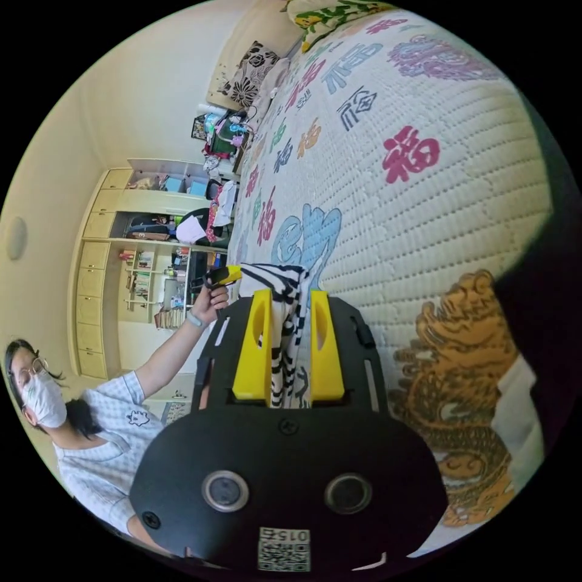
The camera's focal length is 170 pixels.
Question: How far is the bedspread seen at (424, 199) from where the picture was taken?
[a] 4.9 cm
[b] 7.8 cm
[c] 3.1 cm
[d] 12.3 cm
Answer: b

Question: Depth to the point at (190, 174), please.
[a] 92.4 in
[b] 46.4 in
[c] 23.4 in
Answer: a

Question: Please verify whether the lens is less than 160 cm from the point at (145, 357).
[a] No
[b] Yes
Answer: a

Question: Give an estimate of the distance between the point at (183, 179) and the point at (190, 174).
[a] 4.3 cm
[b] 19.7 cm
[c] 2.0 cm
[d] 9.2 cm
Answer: b

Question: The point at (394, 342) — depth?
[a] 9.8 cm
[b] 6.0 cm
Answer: a

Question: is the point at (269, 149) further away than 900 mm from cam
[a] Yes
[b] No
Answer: b

